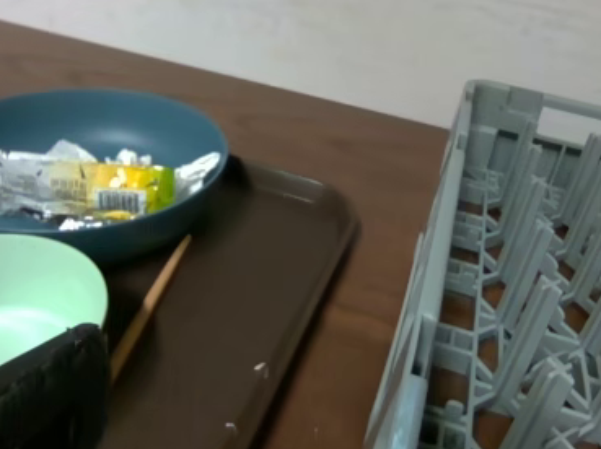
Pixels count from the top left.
How far must I push the gripper forward so the fingertips line up with the wooden stick?

7 in

How deep is the large brown serving tray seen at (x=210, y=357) relative to the fingertips, in the gripper's pointing direction?

6 in

Could you tell me how far to the left or right the large brown serving tray is from the fingers?

3 in left

I'm aiming for the wooden stick: left or right from here?

Left

